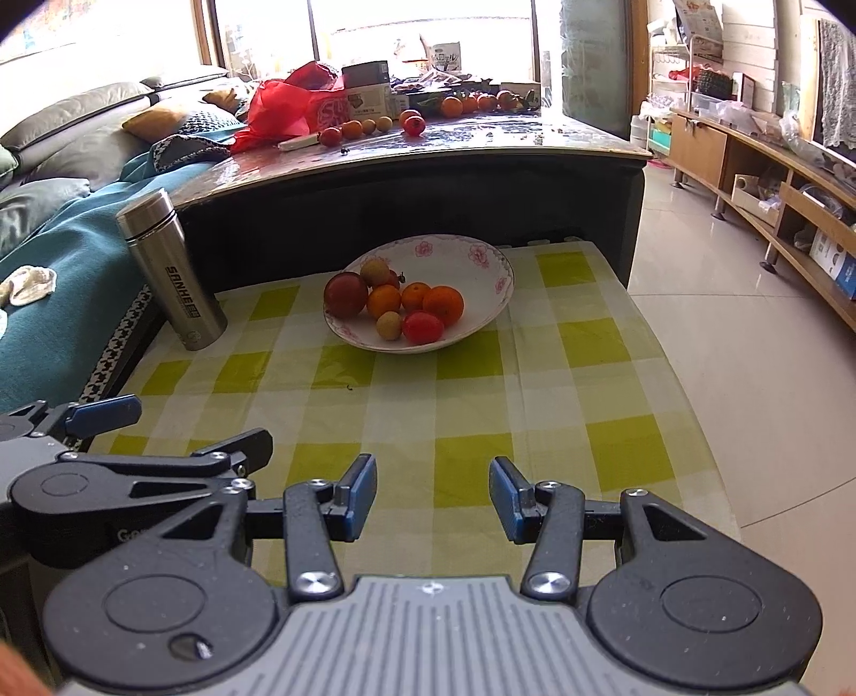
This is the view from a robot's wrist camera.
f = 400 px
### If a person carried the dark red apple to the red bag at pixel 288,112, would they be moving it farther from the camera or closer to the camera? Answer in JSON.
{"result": "farther"}

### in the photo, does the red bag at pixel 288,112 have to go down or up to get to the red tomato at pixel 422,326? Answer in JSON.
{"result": "down"}

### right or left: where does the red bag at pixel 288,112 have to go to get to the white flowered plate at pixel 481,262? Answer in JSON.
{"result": "right"}

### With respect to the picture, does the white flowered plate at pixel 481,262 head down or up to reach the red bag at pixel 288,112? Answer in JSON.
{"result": "up"}

